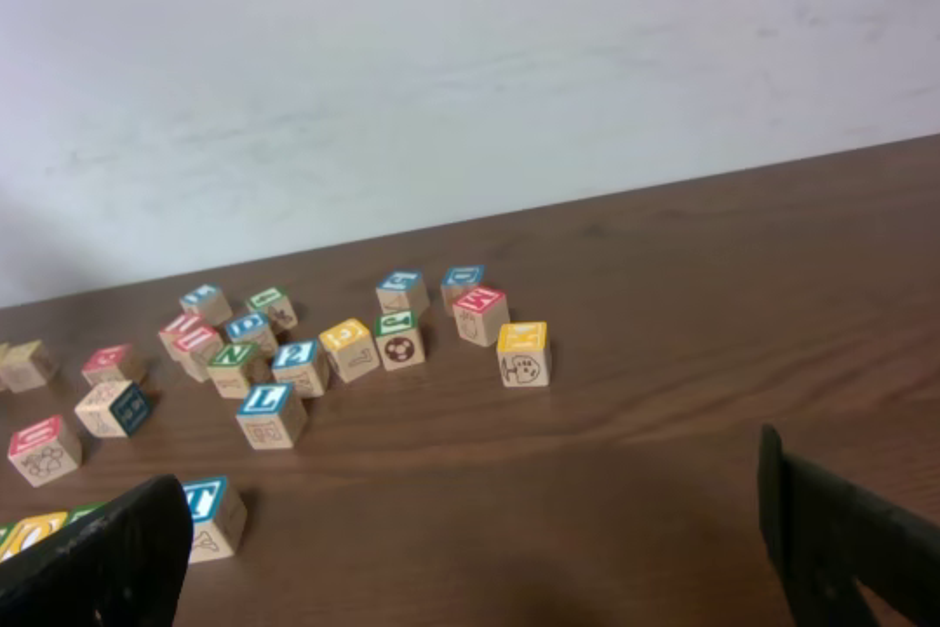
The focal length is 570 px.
### Which half, top or bottom, does the block at (46, 453) occupy after the frame is given a three-quarter turn anticlockwise?
top

### If this photo were rotated 90 degrees counterclockwise, would the block at (46, 453) end up nearer the bottom or top?
bottom

